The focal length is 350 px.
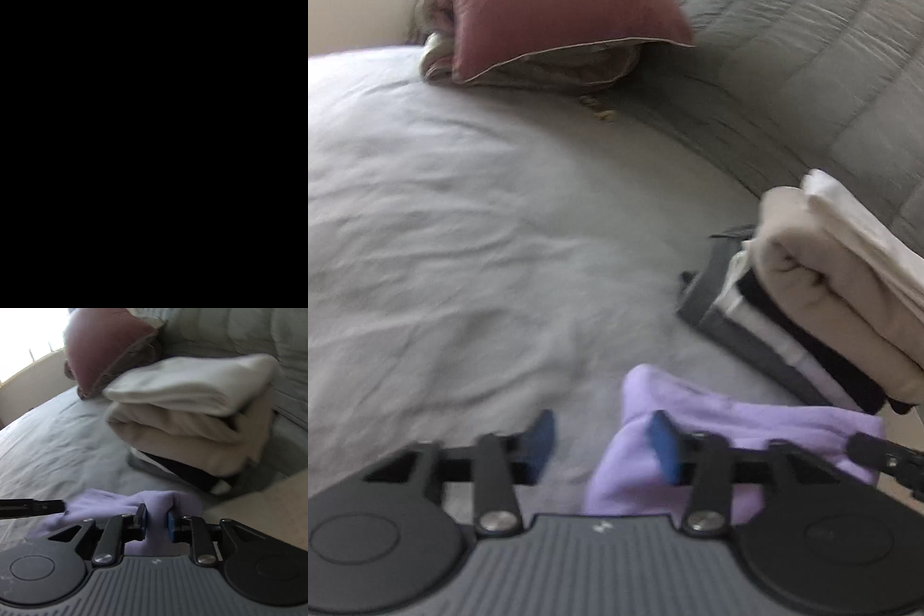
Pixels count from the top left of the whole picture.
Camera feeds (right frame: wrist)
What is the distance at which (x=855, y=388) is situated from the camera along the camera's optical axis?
0.219 metres

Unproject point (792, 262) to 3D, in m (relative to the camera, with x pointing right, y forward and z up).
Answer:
(0.115, 0.212, 0.031)

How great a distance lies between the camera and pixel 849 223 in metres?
0.184

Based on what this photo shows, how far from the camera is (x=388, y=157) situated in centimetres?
28.4

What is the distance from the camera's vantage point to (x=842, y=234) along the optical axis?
0.188 meters

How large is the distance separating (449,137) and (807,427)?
44.0 centimetres

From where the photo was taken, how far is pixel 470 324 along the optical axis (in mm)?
193

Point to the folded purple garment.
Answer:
[742,432]

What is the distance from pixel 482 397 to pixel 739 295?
18.8 cm

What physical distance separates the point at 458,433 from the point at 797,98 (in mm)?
666

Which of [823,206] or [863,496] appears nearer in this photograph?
[863,496]

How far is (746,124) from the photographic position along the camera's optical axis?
56.9 cm

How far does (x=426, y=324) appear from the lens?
7.11 inches

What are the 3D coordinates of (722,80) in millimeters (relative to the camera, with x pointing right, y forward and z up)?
(216, 583, 459)

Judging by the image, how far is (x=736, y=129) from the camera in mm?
584

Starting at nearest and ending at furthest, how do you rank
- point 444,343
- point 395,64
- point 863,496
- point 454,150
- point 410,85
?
1. point 863,496
2. point 444,343
3. point 454,150
4. point 410,85
5. point 395,64

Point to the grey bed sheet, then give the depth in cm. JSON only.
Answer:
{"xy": [415, 236], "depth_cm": 22.4}

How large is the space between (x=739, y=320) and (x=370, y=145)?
40.6 centimetres

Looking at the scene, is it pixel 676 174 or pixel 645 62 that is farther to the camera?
pixel 645 62
